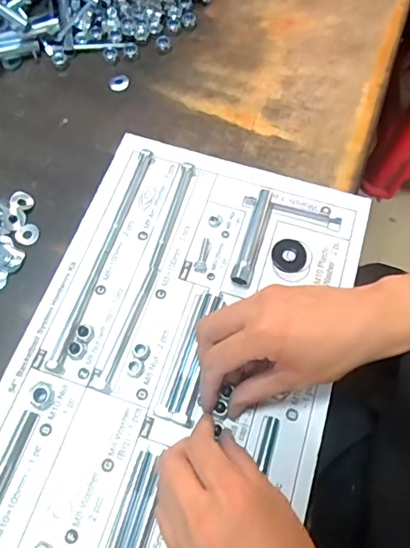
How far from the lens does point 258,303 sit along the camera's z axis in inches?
12.65

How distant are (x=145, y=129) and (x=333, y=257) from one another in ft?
0.722

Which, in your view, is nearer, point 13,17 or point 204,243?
point 204,243

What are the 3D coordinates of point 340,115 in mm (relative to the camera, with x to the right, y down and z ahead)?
(135, -158, 480)

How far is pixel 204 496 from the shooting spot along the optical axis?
0.903 ft

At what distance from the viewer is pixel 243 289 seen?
40.3 centimetres

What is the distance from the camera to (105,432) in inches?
14.05

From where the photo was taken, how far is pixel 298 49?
0.521 m

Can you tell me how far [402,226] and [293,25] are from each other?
2.869ft

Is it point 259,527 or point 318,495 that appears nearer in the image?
point 259,527

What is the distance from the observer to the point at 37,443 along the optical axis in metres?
0.352

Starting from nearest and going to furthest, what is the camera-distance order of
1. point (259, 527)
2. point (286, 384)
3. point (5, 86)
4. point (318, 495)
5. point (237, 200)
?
point (259, 527) < point (286, 384) < point (318, 495) < point (237, 200) < point (5, 86)

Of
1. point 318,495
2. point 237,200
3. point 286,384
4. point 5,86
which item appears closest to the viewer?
point 286,384

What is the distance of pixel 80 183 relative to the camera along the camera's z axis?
44.3cm

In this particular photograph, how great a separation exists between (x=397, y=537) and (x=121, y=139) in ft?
1.258

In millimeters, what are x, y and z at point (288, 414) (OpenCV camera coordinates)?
(62, 104, 364)

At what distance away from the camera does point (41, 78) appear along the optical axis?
49.2 cm

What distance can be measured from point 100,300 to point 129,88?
0.233 m

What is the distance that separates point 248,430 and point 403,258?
1.055 meters

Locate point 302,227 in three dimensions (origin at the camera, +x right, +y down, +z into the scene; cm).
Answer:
(8.6, -4.1, 42.5)

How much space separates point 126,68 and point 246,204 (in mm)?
206

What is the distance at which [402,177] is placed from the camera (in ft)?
4.082

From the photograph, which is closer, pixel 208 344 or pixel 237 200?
pixel 208 344
